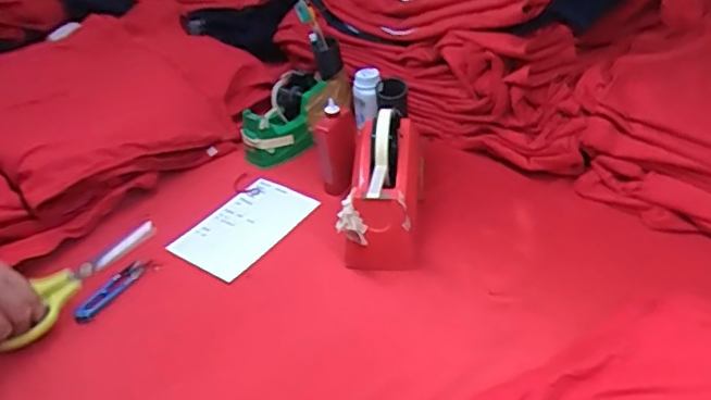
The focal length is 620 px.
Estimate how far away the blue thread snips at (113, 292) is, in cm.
67.0
